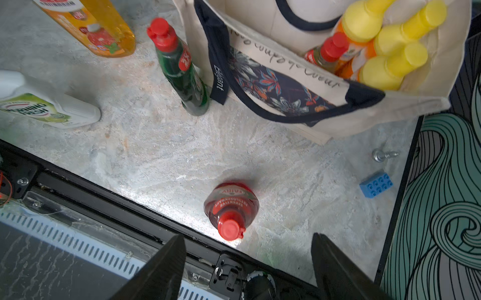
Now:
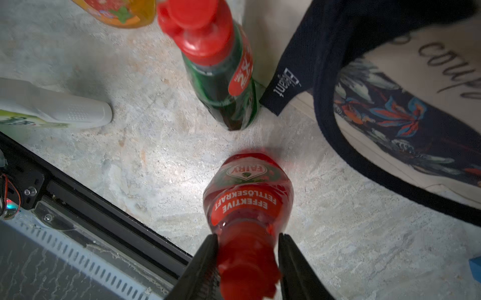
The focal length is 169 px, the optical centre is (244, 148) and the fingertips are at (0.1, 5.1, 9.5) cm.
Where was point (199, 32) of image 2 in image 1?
[162, 36]
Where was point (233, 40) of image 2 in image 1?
[177, 42]
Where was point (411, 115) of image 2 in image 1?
[273, 78]
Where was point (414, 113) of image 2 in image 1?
[273, 77]
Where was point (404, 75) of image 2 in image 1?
[256, 56]
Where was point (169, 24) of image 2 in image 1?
[151, 33]
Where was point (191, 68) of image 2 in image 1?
[160, 56]
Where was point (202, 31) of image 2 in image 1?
[163, 36]
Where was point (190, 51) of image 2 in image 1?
[159, 44]
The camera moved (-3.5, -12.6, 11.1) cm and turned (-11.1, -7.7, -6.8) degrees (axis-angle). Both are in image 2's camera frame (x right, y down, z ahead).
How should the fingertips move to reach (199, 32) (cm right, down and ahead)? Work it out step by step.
Match in image 1: (162, 36)
Lens distortion: small, but non-square pixels can throw off triangulation
Depth ≈ 7.7 cm
Right of the camera ≈ -2.1 cm
Down from the camera ≈ -4.9 cm
From the fingertips = (right, down, depth) - fingertips = (-2.1, -4.9, 7.7) - (0.1, 5.1, 9.5) = (-2.2, -10.0, -1.8) cm
Is that point where the fingertips would close? no
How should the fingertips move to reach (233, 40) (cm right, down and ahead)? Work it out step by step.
Match in image 1: (177, 42)
Lens distortion: small, but non-square pixels can throw off triangulation
Depth ≈ 9.0 cm
Right of the camera ≈ -0.6 cm
Down from the camera ≈ -5.4 cm
From the fingertips = (right, down, depth) - fingertips = (-0.6, -5.4, 9.0) - (0.1, 5.1, 9.5) = (-0.7, -10.5, -0.5) cm
Is that point where the fingertips would close? no
